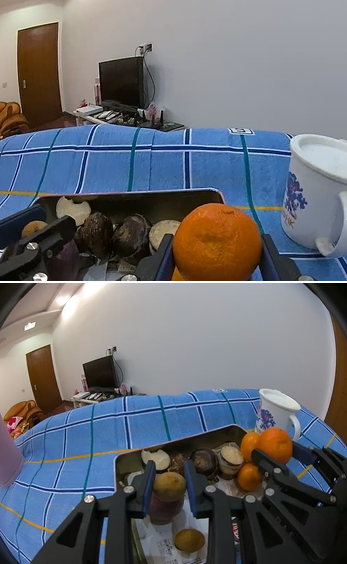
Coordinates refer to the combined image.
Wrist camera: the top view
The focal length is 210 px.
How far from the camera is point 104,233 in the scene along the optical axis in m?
0.165

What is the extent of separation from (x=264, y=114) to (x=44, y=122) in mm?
4240

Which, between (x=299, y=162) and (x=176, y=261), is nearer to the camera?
(x=176, y=261)

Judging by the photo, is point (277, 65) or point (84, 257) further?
point (277, 65)

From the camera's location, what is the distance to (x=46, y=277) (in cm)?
6.9

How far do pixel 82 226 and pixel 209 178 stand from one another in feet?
0.534

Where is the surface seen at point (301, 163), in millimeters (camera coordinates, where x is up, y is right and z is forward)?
(-16, 106, 155)

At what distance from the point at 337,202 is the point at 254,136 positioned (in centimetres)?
17.0

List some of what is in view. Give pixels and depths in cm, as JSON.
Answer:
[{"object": "white lidded mug", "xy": [317, 202], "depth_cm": 14.4}]

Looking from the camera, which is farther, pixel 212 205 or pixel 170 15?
pixel 170 15

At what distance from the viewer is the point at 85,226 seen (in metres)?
0.166

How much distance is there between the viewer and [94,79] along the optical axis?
8.771 feet

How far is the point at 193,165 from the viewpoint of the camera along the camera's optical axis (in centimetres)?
27.2

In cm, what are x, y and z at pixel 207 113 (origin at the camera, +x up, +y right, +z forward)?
(18.6, 22.5, 145.4)

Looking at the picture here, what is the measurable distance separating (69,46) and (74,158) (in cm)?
391.1

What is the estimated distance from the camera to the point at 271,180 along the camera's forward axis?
250 millimetres

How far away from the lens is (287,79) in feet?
3.231

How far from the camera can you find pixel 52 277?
0.118m
